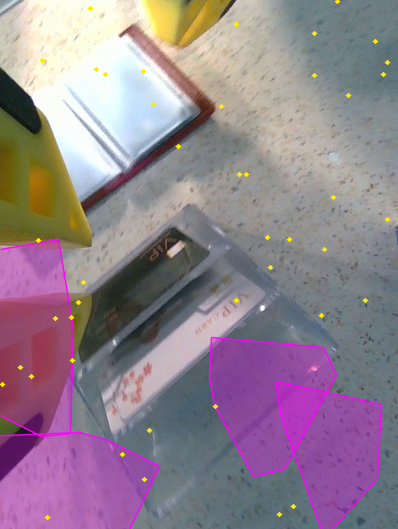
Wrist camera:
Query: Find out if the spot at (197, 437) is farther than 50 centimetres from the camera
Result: nope
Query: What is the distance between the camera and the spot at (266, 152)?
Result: 22.7 centimetres
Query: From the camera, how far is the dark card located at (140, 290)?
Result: 17.6 centimetres
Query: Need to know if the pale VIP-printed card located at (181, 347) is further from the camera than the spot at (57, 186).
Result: yep
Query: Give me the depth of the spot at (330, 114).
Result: 23.1 centimetres
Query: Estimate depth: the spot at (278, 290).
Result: 20.4 centimetres
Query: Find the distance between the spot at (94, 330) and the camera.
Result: 17.2 centimetres
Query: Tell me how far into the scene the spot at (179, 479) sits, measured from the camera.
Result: 18.5 centimetres
